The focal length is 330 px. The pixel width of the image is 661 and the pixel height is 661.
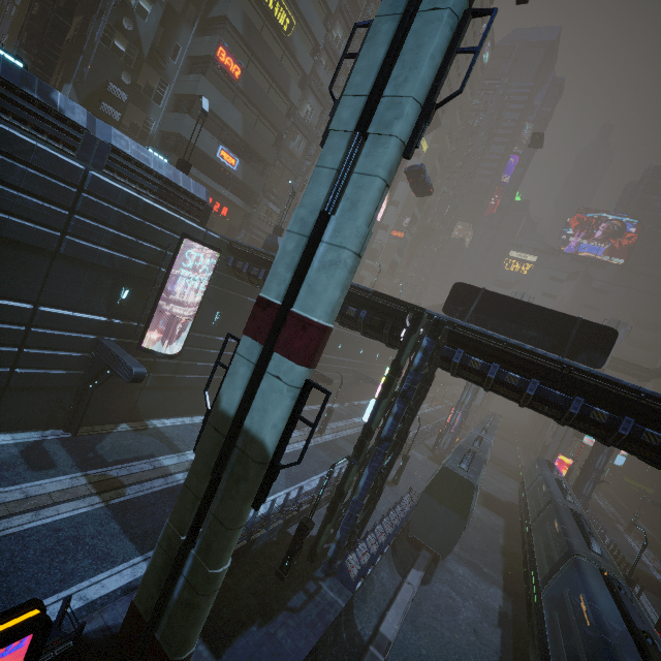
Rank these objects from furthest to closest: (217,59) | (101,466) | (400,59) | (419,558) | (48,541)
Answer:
1. (217,59)
2. (419,558)
3. (101,466)
4. (48,541)
5. (400,59)

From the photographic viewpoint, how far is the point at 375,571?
1617 centimetres

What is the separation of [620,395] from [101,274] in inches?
817

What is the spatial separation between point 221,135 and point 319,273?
2612 centimetres

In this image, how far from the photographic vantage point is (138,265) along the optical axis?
16.2 metres

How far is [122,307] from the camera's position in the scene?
16.5m

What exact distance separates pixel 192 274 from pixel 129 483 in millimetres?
10863

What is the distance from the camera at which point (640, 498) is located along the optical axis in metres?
49.8

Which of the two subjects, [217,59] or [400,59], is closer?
[400,59]

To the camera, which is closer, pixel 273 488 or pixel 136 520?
pixel 136 520

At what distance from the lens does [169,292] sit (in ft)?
60.0

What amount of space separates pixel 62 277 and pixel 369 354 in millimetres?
35596

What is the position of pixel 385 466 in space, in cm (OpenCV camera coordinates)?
(250, 615, 1498)

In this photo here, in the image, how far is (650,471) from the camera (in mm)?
53375

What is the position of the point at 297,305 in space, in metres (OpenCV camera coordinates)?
(-0.78, -0.60, 7.89)

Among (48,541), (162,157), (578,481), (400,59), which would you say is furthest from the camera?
(578,481)

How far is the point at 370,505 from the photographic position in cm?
1594

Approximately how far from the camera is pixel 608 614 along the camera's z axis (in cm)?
1350

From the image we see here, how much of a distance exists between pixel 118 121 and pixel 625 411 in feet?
102

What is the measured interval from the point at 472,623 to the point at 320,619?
973cm

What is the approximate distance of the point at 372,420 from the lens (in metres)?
14.2

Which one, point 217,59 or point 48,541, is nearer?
point 48,541

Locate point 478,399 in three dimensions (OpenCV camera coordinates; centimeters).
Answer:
(2703, 1253, 6028)
